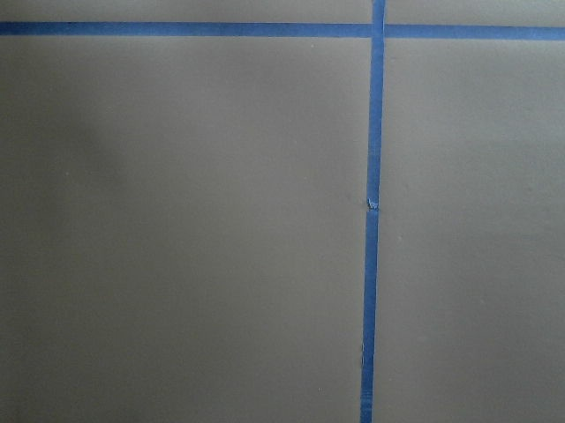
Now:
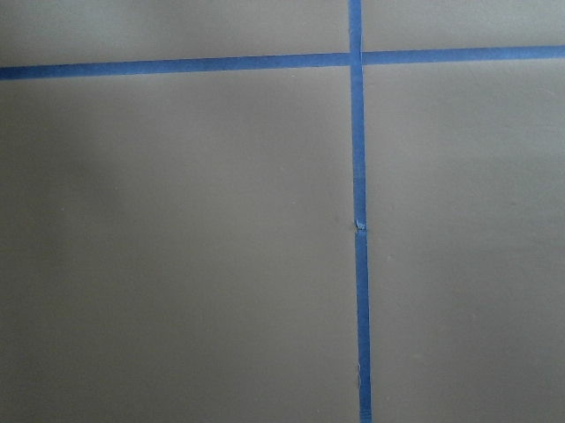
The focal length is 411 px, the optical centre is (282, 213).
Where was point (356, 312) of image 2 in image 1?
[363, 292]
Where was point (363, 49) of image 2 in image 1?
[385, 21]
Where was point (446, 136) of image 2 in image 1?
[465, 116]
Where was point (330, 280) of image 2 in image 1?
[339, 259]
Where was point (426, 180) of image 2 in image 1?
[443, 161]
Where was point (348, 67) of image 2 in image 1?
[369, 39]
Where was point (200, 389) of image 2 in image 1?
[202, 362]
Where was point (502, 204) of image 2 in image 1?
[518, 189]
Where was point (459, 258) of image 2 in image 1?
[471, 242]
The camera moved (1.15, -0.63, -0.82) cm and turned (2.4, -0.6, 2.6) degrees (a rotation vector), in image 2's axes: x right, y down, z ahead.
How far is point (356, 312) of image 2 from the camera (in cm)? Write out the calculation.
In image 1: (363, 292)
Lens distortion: small
Corrected for the turn = (363, 292) rotated by (-2.4, 0.6, -2.6) degrees = (372, 306)
Disparity in x = 372 - 356 = 16 px
Pixels from centre = 372 - 282 = 90 px
Depth = (focal length * move right - pixels from centre * move ahead) / disparity = (411 * 1.15 - 90 * (-0.82)) / 16 = (472.65 - (-73.8)) / 16 = 546.45 / 16 = 34.2 cm
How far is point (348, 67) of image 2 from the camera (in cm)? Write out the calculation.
In image 1: (369, 39)
Lens distortion: small
Corrected for the turn = (369, 39) rotated by (-2.4, 0.6, -2.6) degrees = (365, 55)
Disparity in x = 365 - 348 = 17 px
Pixels from centre = 365 - 282 = 83 px
Depth = (focal length * move right - pixels from centre * move ahead) / disparity = (411 * 1.15 - 83 * (-0.82)) / 17 = (472.65 - (-68.06)) / 17 = 540.71 / 17 = 31.8 cm
